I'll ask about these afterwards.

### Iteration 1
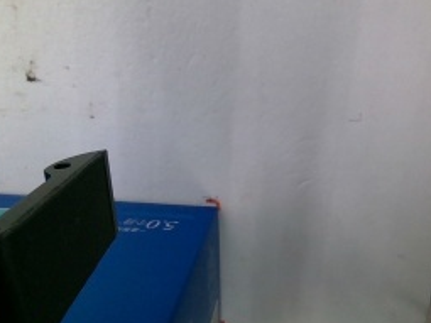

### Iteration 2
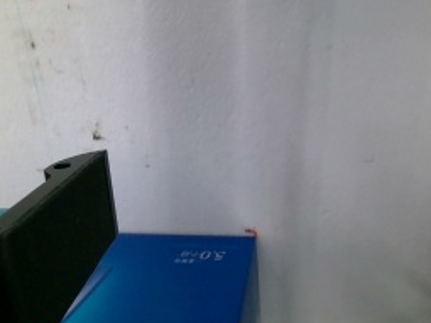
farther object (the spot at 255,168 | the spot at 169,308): the spot at 255,168
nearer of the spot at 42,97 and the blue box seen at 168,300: the blue box seen at 168,300
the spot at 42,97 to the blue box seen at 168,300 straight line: 172 mm
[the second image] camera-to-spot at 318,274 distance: 282 mm
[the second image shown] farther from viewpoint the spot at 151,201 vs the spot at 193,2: the spot at 151,201
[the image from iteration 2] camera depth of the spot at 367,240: 265 mm
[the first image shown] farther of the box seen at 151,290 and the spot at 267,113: the spot at 267,113
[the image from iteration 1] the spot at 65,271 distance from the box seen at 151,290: 91 mm
